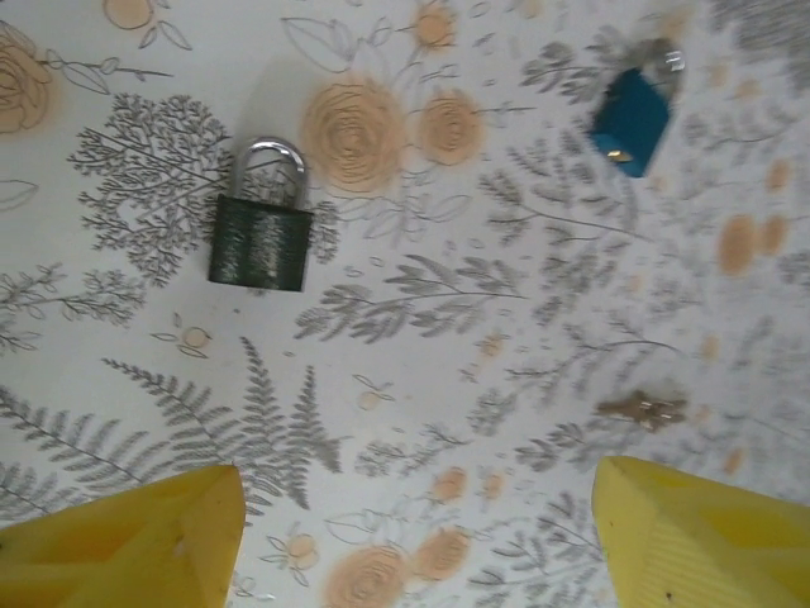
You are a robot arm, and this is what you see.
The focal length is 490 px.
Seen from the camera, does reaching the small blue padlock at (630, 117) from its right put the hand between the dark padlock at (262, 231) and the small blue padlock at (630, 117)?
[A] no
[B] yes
[A]
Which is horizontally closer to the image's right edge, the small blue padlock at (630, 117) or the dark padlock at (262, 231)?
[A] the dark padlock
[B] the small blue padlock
[B]
